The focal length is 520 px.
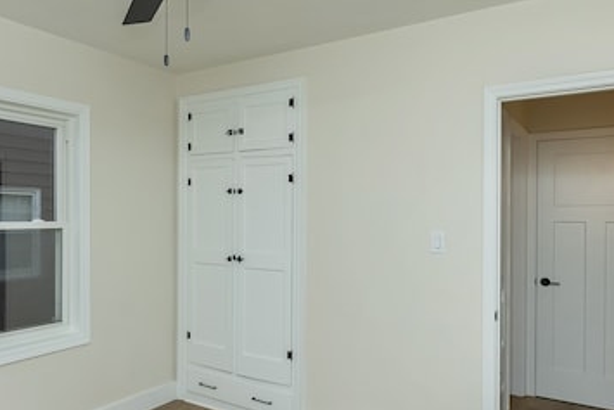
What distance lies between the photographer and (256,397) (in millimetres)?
3591

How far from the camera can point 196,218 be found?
12.8 ft

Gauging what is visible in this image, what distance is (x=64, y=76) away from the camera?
10.2 feet

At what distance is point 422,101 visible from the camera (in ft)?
10.3

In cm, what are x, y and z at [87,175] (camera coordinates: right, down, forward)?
(-144, -19, 326)

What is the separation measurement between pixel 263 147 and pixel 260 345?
54.0 inches

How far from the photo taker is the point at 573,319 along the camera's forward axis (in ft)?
14.2

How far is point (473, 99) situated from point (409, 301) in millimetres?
1175

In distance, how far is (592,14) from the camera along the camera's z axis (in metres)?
2.77

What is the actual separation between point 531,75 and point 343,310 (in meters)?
1.66

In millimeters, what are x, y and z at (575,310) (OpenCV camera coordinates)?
(2014, 821, 4326)

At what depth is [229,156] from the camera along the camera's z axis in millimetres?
3764

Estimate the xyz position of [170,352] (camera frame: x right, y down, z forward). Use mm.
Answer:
(-1073, 1149, 3925)

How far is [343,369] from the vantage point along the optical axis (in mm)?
3321

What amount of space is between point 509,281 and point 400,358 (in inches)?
54.9

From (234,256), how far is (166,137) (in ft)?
3.51

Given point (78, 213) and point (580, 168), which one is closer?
point (78, 213)

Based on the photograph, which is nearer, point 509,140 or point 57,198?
point 57,198

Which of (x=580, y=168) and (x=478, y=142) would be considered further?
(x=580, y=168)

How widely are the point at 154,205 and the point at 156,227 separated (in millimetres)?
170

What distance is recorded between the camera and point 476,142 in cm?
300
